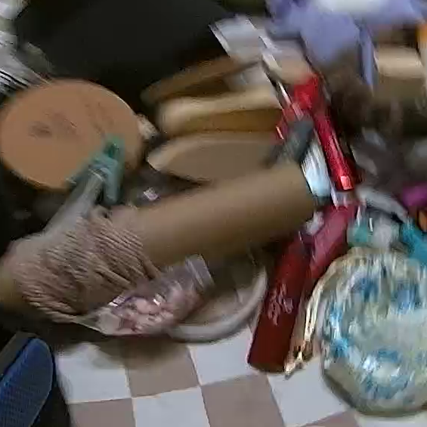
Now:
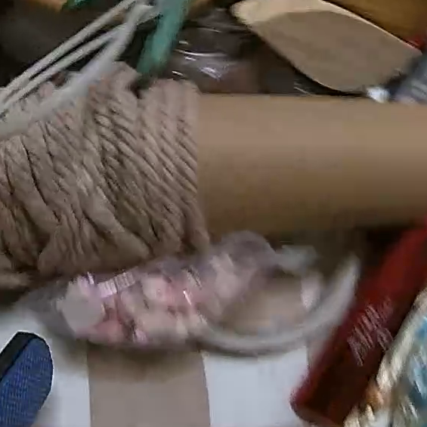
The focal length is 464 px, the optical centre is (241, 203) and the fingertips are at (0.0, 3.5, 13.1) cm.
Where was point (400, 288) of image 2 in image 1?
[290, 276]
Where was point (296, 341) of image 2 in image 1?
[241, 323]
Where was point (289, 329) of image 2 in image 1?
[230, 316]
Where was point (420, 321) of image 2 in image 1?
[319, 292]
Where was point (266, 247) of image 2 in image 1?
[191, 270]
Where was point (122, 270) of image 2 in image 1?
[118, 294]
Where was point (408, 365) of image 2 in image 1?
[319, 322]
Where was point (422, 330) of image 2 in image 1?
[322, 298]
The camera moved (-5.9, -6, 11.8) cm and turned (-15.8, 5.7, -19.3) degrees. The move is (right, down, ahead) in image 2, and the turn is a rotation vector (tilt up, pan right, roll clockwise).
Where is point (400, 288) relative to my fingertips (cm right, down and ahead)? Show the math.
In image 1: (290, 276)
Lens distortion: large, but it mostly cancels out here
With the camera's turn undone = (290, 276) rotated by (15.8, -5.7, 19.3) degrees = (239, 154)
Disparity in x = 239 - 400 = -161 px
Pixels from centre = 239 - 241 = -2 px
Depth = (focal length * move right - pixels from centre * move ahead) / disparity = (464 * (-5.9) - (-2) * 11.8) / (-161) = (-2737.6 - (-23.6)) / (-161) = -2714 / (-161) = 16.9 cm
Right of the camera: about 6.1 cm
Down from the camera: about 3.3 cm
From the fingertips = (right, down, depth) - fingertips = (6.1, 3.3, 16.9) - (0.0, 3.5, 13.1) = (6.1, -0.2, 3.8) cm
Between the fingers? no
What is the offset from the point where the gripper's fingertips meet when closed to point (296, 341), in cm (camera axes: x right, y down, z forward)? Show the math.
In image 1: (241, 323)
Lens distortion: small
With the camera's turn undone = (241, 323) rotated by (15.8, -5.7, 19.3) degrees = (178, 181)
Disparity in y = 181 - 341 = -160 px
Pixels from centre = 181 - 203 = -22 px
Depth = (focal length * move down - pixels from centre * move ahead) / disparity = (464 * (-6) - (-22) * 11.8) / (-160) = (-2784 - (-259.6)) / (-160) = -2524.4 / (-160) = 15.8 cm
Right of the camera: about 2.0 cm
Down from the camera: about 4.9 cm
From the fingertips = (right, down, depth) - fingertips = (2.0, 4.9, 15.8) - (0.0, 3.5, 13.1) = (2.0, 1.4, 2.7) cm
Between the fingers? no
